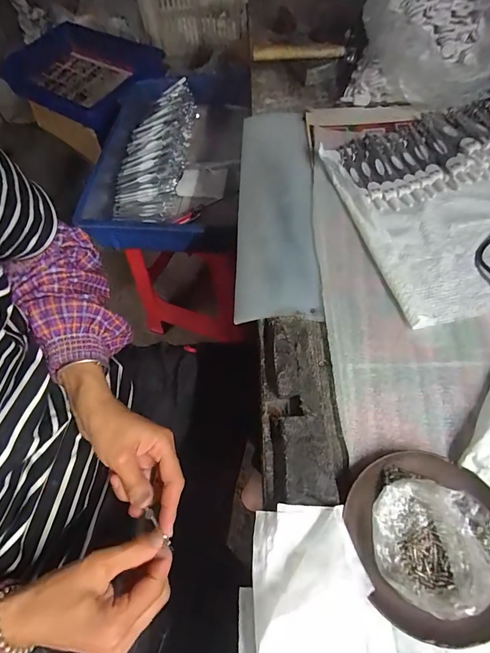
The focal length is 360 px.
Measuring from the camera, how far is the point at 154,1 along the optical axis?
1000 mm

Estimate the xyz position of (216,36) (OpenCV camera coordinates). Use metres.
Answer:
(-0.087, -0.882, 1.102)

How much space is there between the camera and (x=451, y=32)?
489 mm

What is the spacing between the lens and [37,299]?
352 millimetres

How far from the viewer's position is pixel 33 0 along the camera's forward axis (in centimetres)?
181.3

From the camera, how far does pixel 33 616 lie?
0.254 meters

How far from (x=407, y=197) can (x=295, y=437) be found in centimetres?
31.8

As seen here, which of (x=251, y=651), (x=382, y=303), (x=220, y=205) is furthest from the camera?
(x=220, y=205)

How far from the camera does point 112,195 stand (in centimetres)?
66.7

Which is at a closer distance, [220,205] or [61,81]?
[220,205]

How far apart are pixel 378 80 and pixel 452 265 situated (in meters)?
0.306

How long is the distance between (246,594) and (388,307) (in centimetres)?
27.9

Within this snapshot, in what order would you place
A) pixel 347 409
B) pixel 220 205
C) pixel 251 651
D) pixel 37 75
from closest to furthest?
pixel 251 651 → pixel 347 409 → pixel 220 205 → pixel 37 75

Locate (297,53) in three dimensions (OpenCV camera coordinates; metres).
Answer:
(0.078, -0.404, 0.537)

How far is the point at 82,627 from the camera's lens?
0.250 meters

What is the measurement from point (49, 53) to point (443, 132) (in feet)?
4.339

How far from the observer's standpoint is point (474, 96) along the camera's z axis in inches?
18.92

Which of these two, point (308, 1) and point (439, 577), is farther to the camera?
point (308, 1)

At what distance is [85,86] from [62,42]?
28.3 cm

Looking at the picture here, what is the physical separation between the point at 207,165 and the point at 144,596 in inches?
26.01

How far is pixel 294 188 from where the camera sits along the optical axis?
1.548 ft

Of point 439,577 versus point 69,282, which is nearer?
point 439,577

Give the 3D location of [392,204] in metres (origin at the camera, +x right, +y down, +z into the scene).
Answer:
(0.174, -0.145, 0.430)
